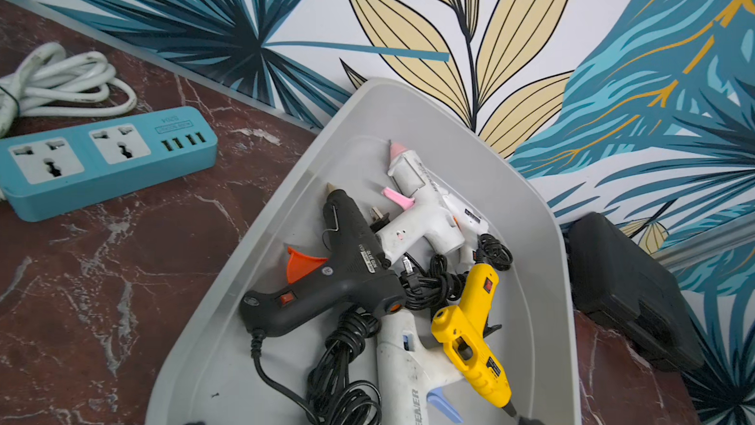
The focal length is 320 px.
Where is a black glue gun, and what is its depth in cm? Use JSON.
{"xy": [353, 278], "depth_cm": 29.1}
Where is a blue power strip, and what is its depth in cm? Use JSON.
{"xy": [62, 169], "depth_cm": 24.4}
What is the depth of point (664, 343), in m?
0.541
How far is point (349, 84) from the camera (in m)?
0.416
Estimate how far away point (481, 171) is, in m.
0.464
